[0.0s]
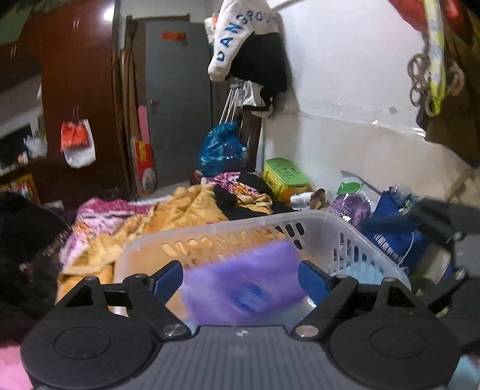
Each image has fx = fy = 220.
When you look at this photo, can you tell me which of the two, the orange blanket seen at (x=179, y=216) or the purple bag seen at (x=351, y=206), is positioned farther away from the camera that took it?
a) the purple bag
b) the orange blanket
b
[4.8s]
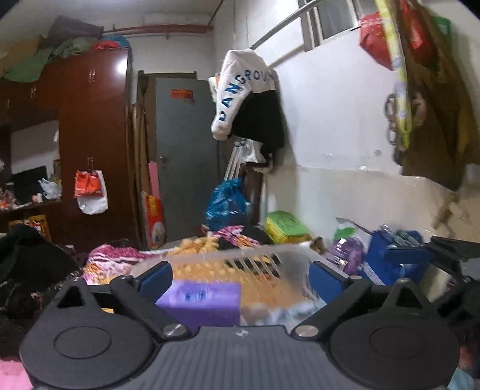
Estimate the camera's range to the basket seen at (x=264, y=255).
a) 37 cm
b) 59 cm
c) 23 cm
a
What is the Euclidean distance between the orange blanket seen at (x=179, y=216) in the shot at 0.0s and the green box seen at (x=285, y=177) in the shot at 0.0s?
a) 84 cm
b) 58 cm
b
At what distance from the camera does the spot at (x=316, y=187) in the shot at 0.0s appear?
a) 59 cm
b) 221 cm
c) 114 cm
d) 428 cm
c
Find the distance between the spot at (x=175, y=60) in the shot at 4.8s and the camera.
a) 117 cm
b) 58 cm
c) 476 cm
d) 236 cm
d
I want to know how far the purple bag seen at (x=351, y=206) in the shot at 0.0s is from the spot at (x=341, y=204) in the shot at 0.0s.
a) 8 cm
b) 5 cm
b
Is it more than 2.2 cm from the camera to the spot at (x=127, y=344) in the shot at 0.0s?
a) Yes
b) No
a
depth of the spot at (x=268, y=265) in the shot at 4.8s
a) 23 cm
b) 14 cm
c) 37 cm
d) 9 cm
c
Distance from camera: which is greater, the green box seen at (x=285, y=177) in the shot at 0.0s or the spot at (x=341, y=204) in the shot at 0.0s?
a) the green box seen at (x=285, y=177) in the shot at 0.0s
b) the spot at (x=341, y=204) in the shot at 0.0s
a
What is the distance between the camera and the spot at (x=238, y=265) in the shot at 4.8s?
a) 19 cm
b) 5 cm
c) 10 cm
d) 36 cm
d
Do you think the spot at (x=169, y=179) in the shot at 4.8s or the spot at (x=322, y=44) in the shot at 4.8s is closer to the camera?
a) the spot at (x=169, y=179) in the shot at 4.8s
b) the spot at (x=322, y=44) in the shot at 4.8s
b
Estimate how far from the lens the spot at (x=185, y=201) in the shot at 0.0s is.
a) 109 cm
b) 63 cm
a
